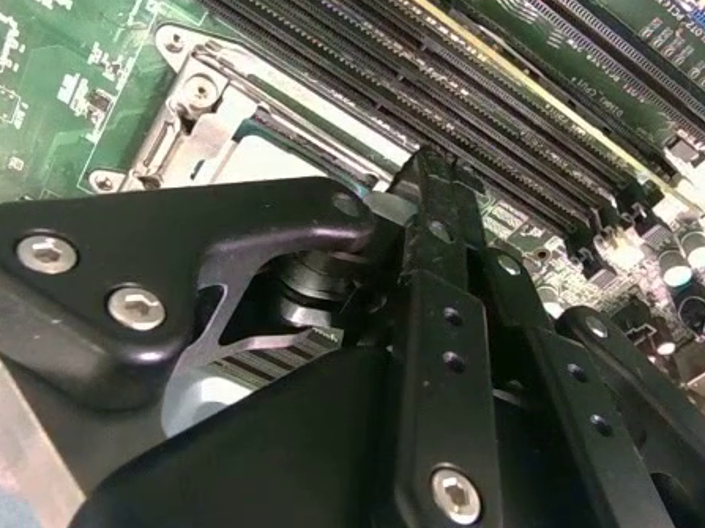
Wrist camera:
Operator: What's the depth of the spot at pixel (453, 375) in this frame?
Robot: About 8.0 centimeters
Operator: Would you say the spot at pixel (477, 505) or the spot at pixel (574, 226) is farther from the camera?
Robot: The spot at pixel (574, 226)
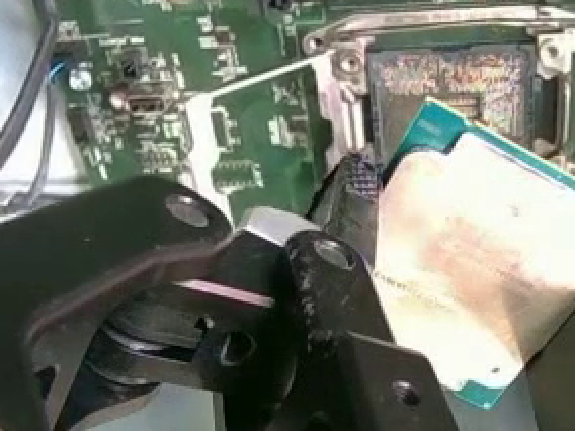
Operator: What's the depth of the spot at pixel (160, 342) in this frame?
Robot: About 10.7 centimeters
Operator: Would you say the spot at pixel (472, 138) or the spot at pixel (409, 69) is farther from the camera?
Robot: The spot at pixel (409, 69)
